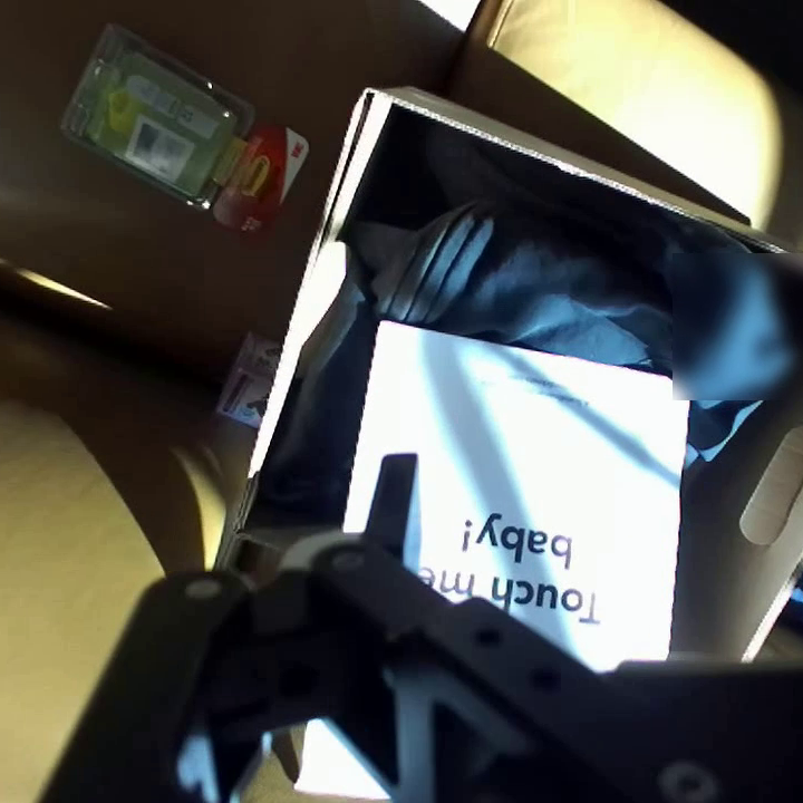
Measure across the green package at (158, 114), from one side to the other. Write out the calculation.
Real size ≈ 9.5 cm
Edge pixels: (129, 167), (185, 68)
Size in the image = √((185 - 129)² + (167 - 68)²) = 114 px
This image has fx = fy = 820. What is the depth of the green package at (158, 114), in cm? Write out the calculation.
Distance from the camera = focal length · real size / size in the image = 820 · 9.5 / 114 = 68.3 cm
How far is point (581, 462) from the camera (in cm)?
57.6
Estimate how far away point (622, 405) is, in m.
0.596
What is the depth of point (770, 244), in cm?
52.7
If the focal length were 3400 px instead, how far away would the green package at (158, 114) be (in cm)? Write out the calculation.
Distance from the camera = focal length · real size / size in the image = 3400 · 9.5 / 114 = 283.3 cm
